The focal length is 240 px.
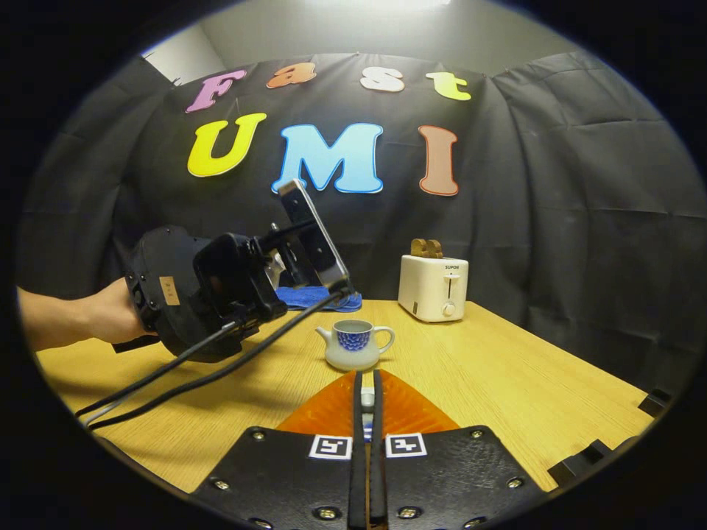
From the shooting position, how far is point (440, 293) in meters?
0.501

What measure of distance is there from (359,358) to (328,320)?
24.0cm

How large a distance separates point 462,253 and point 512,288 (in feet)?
0.749

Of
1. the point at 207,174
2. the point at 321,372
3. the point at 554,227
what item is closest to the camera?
the point at 321,372

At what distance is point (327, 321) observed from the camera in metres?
0.528

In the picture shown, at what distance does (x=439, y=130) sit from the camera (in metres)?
0.699

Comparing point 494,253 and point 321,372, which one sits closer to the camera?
point 321,372

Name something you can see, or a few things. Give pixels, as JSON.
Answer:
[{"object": "small white teapot lid", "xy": [367, 397]}]

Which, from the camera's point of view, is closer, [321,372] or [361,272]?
[321,372]

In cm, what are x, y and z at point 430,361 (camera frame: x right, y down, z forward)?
(11.8, 16.8, 32.2)

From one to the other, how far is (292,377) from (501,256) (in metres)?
0.753

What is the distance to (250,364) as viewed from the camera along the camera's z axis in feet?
0.964

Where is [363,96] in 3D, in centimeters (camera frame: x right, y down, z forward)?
(2.7, -75.0, 69.4)

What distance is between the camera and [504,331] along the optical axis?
0.423m

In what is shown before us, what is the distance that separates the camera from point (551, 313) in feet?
1.704

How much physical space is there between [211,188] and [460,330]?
903 millimetres

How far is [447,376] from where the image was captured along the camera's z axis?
0.268 meters

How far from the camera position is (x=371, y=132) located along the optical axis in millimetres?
698
